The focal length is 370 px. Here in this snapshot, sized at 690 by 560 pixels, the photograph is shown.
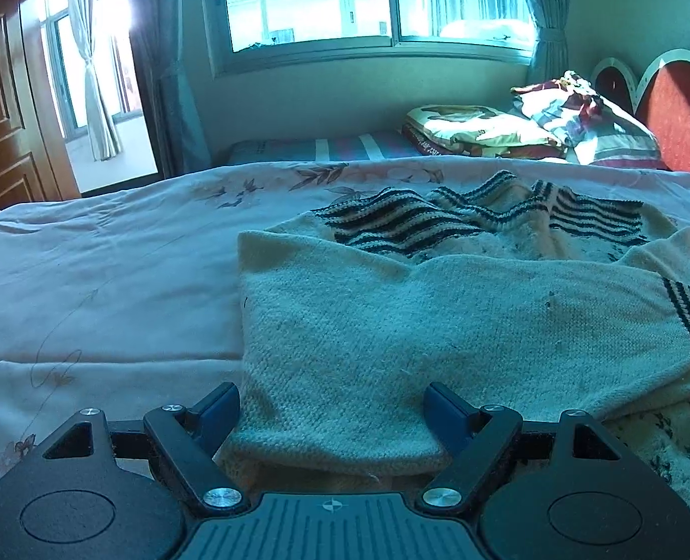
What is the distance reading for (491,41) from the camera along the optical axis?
159.3 centimetres

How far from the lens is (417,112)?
1.533 metres

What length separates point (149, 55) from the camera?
51.19 inches

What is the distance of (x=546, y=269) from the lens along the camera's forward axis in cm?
20.9

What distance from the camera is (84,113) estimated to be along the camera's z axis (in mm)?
2725

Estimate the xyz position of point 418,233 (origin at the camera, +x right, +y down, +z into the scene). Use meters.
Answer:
(0.053, -0.034, 0.265)

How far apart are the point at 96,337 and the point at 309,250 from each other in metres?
0.154

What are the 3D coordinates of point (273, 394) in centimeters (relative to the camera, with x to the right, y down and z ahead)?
(-3.0, 4.9, 15.3)

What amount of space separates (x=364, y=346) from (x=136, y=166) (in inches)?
134.24

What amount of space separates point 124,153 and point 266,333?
3.526 meters

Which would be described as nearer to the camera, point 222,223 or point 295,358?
point 295,358

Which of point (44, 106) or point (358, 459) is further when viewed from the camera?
point (44, 106)

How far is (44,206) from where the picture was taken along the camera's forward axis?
0.419 metres

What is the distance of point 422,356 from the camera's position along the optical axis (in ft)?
0.545

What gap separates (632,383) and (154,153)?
1.989 meters

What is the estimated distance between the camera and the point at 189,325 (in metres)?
0.215

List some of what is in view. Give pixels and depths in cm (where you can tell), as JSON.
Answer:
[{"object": "cream knit sweater", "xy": [408, 315], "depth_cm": 19.2}, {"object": "red headboard", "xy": [684, 109]}, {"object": "pink floral bedspread", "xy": [81, 274], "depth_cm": 27.5}, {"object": "striped mattress", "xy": [323, 149], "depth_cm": 150.2}]

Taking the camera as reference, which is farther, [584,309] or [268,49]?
[268,49]
